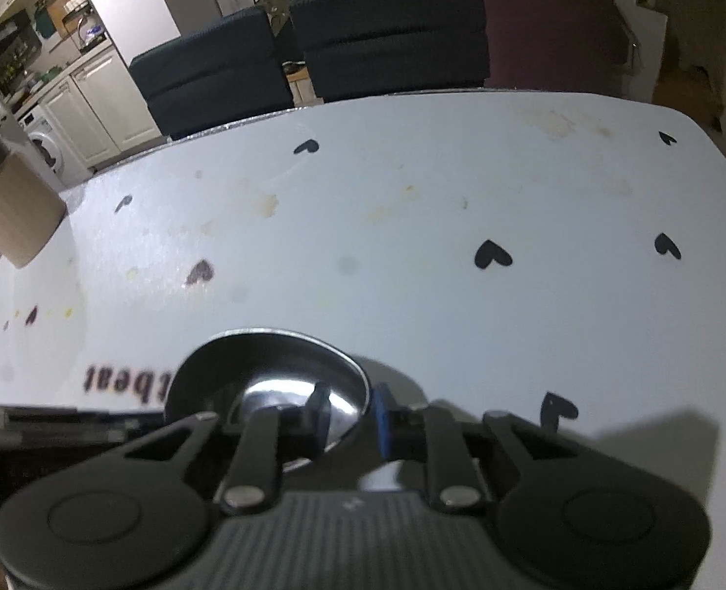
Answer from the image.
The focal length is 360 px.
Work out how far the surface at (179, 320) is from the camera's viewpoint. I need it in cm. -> 26.8 cm.
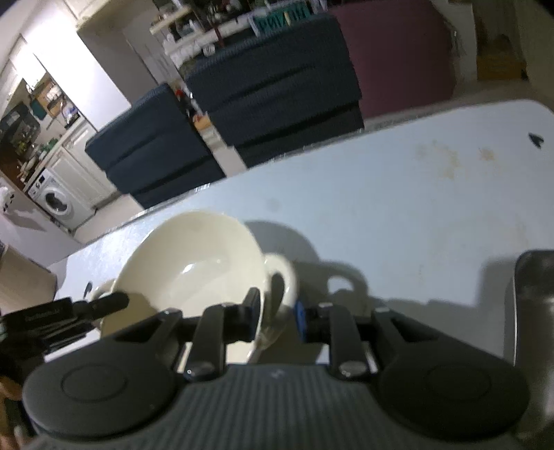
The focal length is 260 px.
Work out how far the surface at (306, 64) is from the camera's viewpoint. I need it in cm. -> 52.3 cm.
